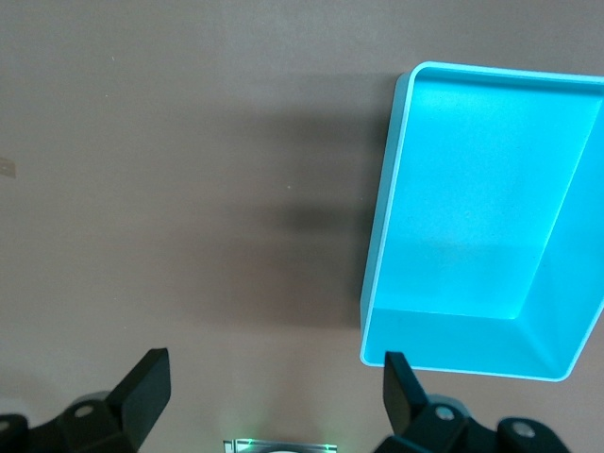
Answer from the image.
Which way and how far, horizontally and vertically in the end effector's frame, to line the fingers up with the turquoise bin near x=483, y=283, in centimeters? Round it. Shift 25 cm to the right and 5 cm down.
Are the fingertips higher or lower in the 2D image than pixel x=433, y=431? In the 2D image, the fingertips appear higher than pixel x=433, y=431.
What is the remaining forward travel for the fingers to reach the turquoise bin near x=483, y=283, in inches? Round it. Roughly 12 in ahead of the tips.
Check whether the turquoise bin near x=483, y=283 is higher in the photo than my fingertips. Yes.
